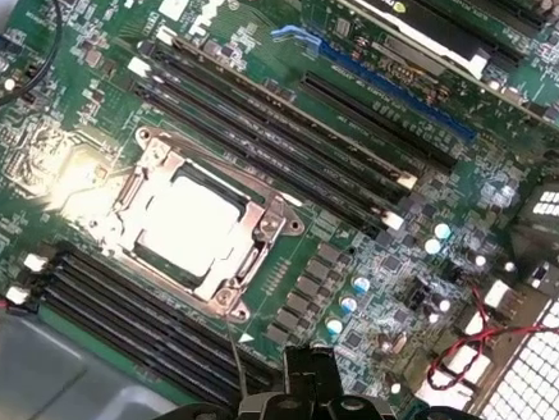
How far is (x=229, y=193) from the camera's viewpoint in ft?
0.872

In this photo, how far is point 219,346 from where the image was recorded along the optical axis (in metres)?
0.268

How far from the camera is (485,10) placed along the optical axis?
0.836 feet

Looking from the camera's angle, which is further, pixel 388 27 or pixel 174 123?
pixel 174 123

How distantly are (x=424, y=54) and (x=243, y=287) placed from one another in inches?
5.66

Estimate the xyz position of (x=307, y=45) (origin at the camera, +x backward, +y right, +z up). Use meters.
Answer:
(-0.259, 0.014, 0.084)

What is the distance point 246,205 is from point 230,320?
0.209ft

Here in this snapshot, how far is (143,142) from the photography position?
26.6 centimetres

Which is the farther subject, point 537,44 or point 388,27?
point 537,44

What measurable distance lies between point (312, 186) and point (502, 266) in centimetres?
10.5

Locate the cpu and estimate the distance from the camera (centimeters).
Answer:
(193, 226), 26.0 centimeters

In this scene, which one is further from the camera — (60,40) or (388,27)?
(60,40)

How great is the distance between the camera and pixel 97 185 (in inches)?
10.61

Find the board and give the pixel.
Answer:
(90, 27)

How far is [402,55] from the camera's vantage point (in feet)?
0.672

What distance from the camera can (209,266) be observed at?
0.862 ft

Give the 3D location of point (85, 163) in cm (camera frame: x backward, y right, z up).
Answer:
(-26.9, -10.5, 2.5)

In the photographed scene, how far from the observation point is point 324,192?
0.265 metres

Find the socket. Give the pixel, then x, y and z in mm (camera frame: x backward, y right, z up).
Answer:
[270, 223], at (-261, -5, -7)
